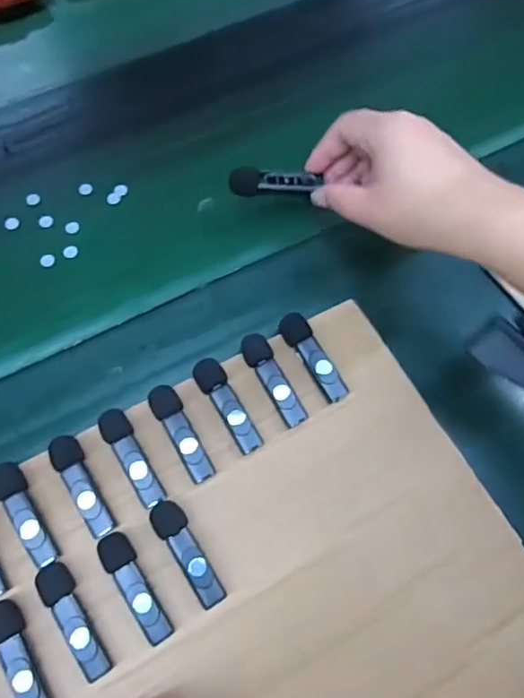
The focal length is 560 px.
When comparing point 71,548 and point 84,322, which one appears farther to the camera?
point 84,322

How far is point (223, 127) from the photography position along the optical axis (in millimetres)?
478

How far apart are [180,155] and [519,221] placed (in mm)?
274

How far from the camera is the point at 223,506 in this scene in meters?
0.34

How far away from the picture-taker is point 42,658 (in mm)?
306

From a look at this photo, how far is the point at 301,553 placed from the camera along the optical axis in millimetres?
342

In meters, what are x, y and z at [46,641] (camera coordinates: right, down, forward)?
(-0.123, 0.167, 0.310)

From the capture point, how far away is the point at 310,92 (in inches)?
19.85

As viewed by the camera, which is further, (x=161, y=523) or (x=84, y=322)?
(x=84, y=322)

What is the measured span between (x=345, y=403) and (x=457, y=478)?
3.23 inches

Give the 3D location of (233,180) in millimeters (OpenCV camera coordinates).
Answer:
(-21, -118, 391)

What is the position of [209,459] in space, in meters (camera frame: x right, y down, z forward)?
(-0.033, 0.069, 0.347)

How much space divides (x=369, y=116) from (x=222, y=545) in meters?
0.27

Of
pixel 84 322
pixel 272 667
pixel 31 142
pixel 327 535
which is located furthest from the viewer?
pixel 31 142

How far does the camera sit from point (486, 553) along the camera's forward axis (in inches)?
13.72

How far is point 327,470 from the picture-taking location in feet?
1.18

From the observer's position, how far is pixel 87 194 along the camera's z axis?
43.9 cm

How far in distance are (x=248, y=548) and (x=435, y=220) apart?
220 mm

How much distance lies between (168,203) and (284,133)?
0.12m

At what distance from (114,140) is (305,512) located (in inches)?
13.21

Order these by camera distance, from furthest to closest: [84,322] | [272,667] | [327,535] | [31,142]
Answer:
[31,142], [84,322], [327,535], [272,667]

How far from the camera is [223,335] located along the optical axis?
384mm

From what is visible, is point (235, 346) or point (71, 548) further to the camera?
point (235, 346)
